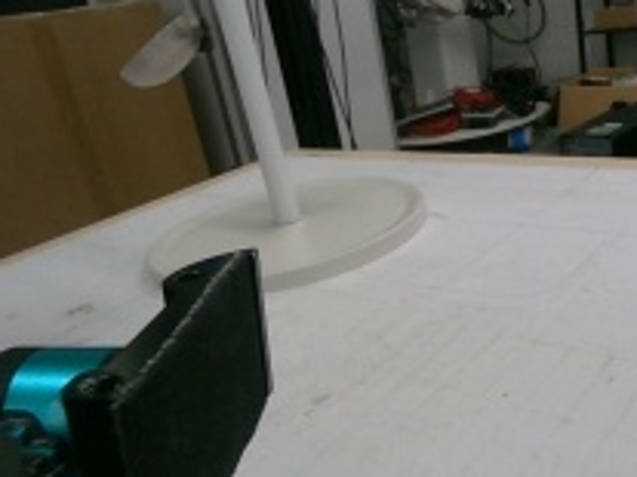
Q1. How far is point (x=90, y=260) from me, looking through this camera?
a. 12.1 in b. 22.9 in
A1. b

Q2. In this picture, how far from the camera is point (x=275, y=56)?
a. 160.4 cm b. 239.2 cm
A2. a

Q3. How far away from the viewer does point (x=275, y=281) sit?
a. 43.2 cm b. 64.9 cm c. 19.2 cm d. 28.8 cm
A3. a

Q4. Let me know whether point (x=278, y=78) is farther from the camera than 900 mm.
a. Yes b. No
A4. a

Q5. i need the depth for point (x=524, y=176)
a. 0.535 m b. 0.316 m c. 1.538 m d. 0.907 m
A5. a

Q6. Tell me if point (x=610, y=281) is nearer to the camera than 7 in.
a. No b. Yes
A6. a

